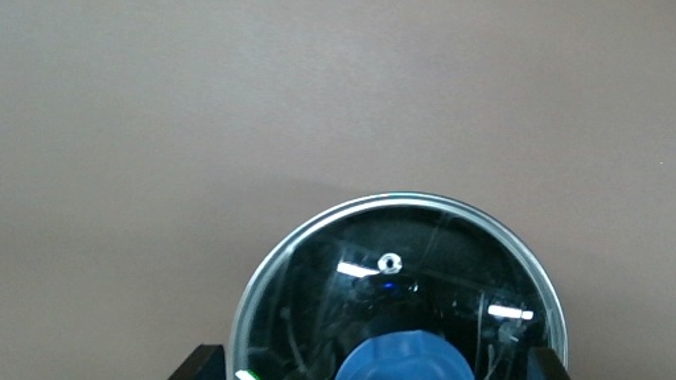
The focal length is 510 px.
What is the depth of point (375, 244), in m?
0.28
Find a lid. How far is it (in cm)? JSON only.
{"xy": [402, 359], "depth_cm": 21.6}
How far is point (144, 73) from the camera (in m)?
0.34
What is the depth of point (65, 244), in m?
0.34
